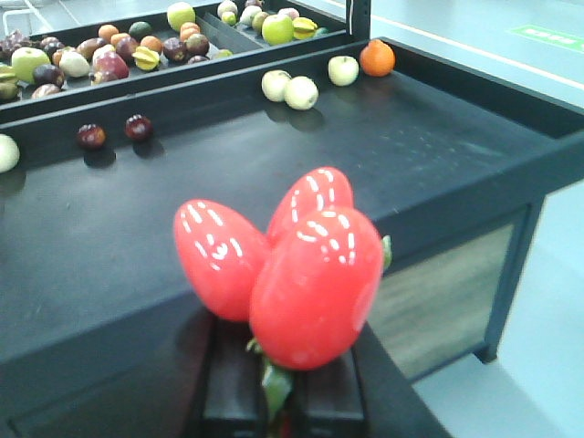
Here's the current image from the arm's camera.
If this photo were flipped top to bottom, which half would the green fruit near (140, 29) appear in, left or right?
left
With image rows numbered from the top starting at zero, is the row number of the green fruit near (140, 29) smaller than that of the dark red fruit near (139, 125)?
yes
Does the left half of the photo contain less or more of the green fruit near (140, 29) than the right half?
more
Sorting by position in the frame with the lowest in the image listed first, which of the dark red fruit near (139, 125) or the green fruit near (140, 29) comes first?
the dark red fruit
